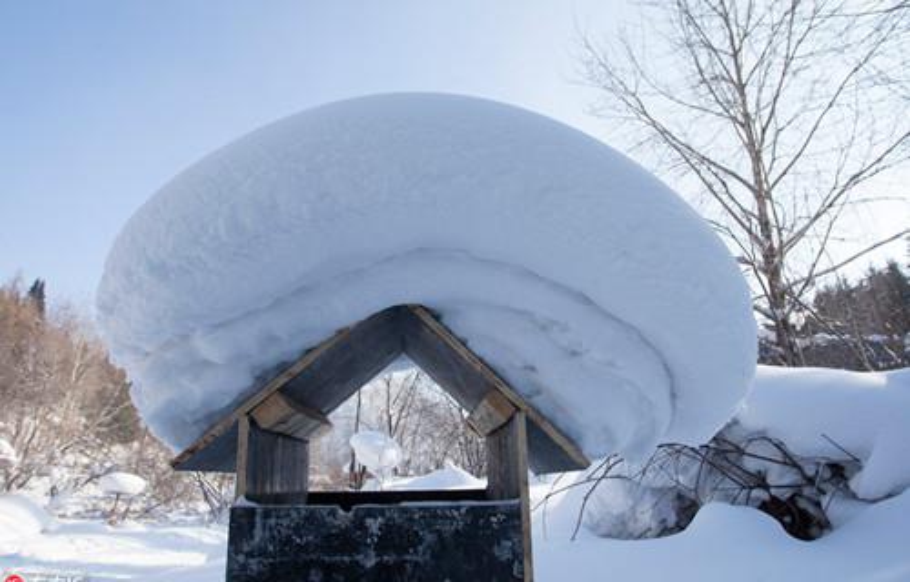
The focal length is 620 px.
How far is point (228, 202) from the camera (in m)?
1.190
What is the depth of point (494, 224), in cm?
121.4
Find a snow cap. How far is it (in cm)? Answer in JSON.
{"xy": [443, 248], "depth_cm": 126.6}
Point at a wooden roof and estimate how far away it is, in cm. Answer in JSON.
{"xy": [368, 361], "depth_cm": 158.3}
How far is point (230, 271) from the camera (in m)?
1.185
